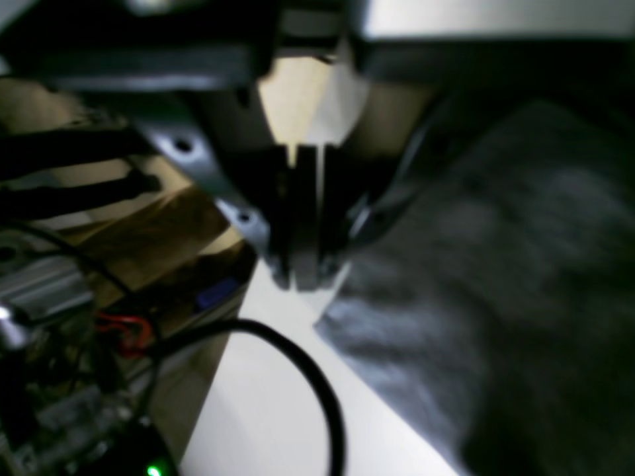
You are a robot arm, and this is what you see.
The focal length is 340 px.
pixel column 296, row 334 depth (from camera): 321mm
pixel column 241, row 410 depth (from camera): 468mm
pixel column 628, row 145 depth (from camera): 135mm
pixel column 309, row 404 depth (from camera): 352mm
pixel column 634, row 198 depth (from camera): 139mm
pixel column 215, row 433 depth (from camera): 562mm
